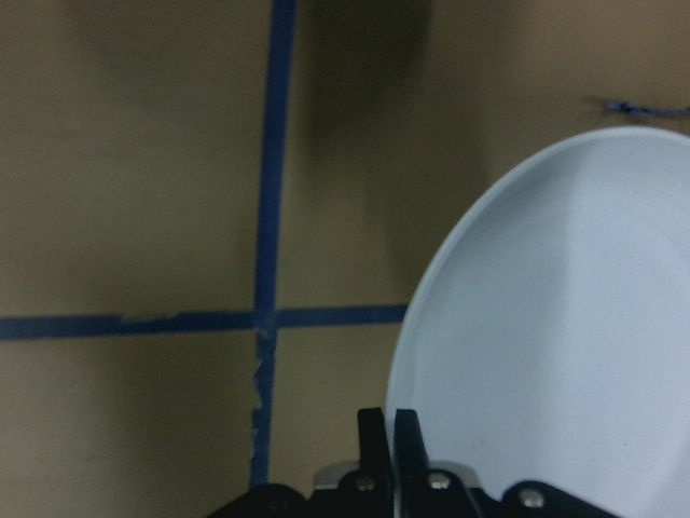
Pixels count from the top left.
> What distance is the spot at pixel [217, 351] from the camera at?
Roughly 0.237 metres from the viewpoint.
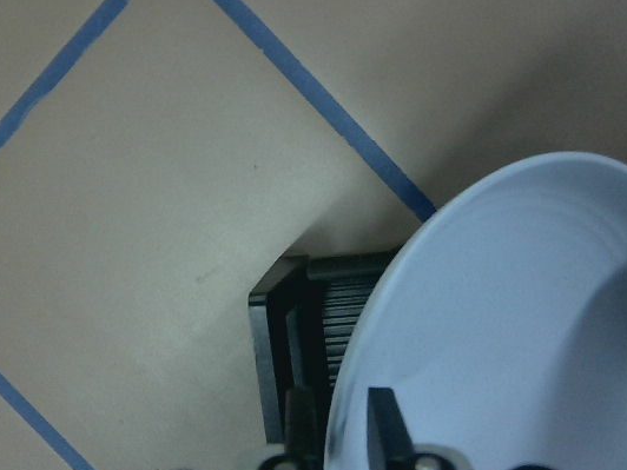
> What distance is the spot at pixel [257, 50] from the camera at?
Roughly 0.261 metres from the viewpoint.
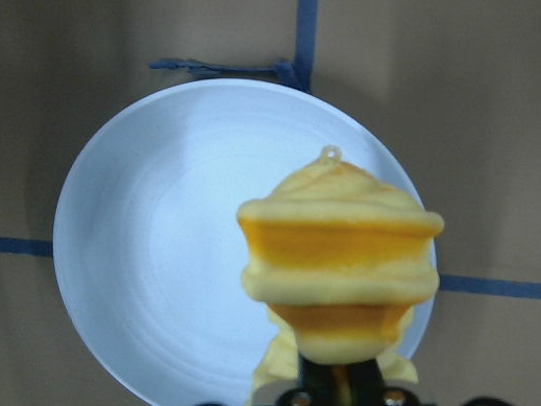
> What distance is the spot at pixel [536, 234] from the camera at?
Roughly 0.255 metres from the viewpoint.
